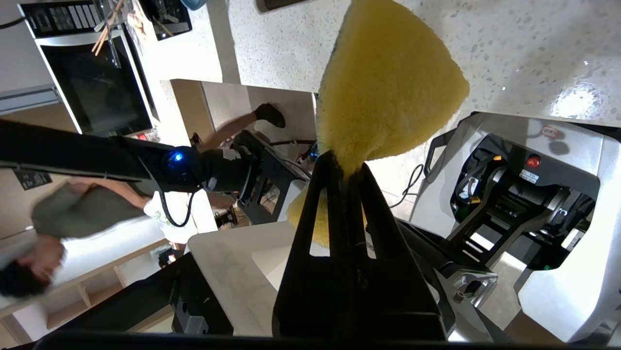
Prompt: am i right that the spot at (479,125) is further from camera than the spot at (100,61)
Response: No

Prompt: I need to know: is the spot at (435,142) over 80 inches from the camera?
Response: No

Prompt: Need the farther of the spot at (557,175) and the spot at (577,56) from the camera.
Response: The spot at (557,175)

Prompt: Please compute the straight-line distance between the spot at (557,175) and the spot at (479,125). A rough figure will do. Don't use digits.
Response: Nine inches

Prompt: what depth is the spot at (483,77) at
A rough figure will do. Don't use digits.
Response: Eight inches

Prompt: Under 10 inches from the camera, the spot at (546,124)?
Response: No

